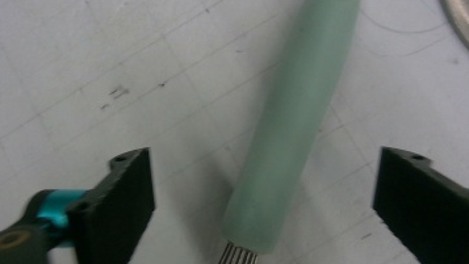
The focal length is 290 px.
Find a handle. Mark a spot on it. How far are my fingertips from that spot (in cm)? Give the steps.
Where the fingertips would meet: pixel (256, 168), depth ≈ 11.2 cm
Handle: pixel (297, 126), depth ≈ 10.4 cm
Ahead = object depth - fingertip depth = 10.4 - 11.2 = -0.8 cm
Right of the fingertips ≈ 1.4 cm
Down from the fingertips ≈ -1.6 cm
Straight-line distance = √(ahead² + right² + down²) = √((-0.8)² + 1.4² + (-1.6)²) = 2.3 cm
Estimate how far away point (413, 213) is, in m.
0.078
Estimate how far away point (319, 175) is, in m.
0.120
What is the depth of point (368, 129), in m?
0.120
